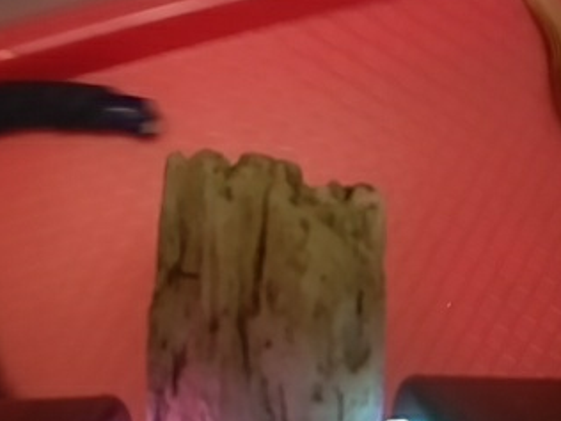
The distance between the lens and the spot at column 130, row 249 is 20 cm.
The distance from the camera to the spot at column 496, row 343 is 23 cm.
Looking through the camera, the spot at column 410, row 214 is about 22 cm away.
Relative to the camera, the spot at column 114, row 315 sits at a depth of 20 cm.
